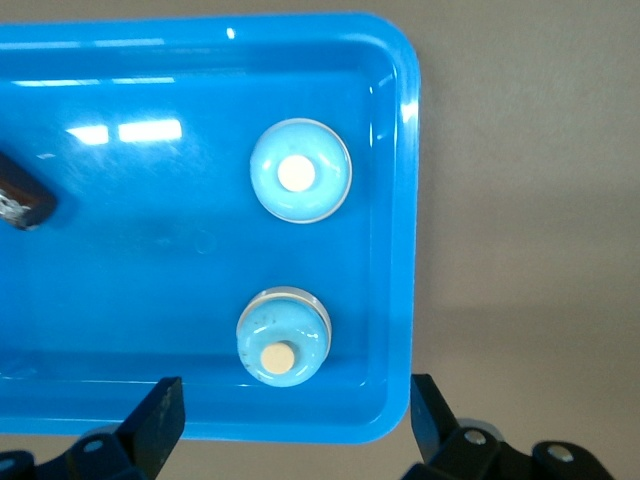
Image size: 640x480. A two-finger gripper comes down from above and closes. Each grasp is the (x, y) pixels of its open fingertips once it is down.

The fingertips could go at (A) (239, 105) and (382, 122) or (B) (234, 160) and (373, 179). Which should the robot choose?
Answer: B

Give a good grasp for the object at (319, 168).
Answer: [[297, 99], [309, 236]]

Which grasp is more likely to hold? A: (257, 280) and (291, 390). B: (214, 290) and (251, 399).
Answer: A

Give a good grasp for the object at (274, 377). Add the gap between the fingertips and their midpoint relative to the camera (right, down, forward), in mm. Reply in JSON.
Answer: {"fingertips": [[241, 285], [326, 378]], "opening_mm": 86, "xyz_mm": [-25, 61, 258]}

